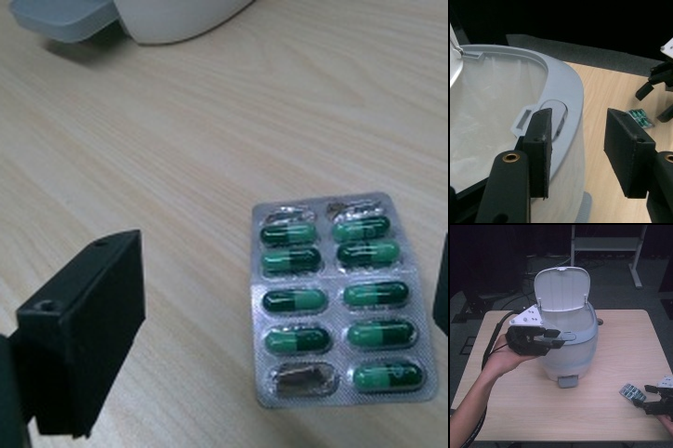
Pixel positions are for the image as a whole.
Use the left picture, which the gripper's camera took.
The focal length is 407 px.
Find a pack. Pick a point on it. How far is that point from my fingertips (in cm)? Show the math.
Where the fingertips would meet: at (281, 247), depth ≈ 11.2 cm
Pack: at (340, 299), depth ≈ 13.7 cm
Ahead = object depth − fingertip depth = 13.7 − 11.2 = 2.5 cm
Right of the fingertips ≈ 2.2 cm
Down from the fingertips ≈ 1.9 cm
Distance = √(ahead² + right² + down²) = √(2.5² + 2.2² + 1.9²) = 3.8 cm
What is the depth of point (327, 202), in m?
0.168
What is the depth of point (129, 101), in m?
0.229
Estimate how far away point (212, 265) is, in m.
0.163
